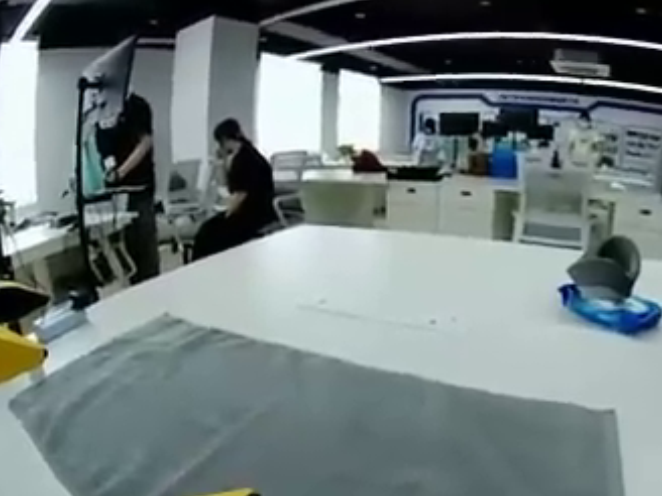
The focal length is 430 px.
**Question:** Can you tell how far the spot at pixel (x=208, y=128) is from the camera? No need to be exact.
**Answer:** Estimated at 4.6 m.

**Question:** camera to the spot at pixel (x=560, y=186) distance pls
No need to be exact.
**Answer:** It's 2.5 m away.

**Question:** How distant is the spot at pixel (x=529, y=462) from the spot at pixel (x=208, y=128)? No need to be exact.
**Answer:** It comes to 4.8 m.

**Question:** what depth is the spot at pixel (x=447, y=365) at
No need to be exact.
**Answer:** The spot at pixel (x=447, y=365) sits about 0.5 m away.

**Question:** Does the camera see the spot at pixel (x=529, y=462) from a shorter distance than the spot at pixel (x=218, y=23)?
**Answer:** yes

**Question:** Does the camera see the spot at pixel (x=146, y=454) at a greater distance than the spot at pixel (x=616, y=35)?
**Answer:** no

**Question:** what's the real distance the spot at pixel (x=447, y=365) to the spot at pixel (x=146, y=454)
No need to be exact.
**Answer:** 0.4 m

